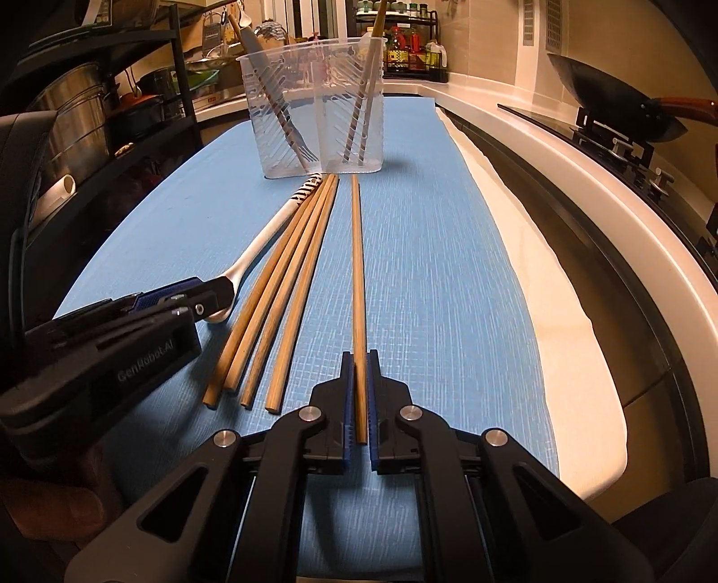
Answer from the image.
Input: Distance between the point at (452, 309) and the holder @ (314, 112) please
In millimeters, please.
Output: approx. 236mm
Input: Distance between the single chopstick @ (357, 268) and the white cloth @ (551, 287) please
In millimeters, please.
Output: approx. 137mm
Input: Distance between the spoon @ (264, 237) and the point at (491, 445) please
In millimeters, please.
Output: approx. 195mm
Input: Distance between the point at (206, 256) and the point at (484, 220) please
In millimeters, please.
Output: approx. 235mm
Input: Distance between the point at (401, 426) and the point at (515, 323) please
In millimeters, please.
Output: approx. 105mm
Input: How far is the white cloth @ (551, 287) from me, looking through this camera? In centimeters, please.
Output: approx. 15.9cm
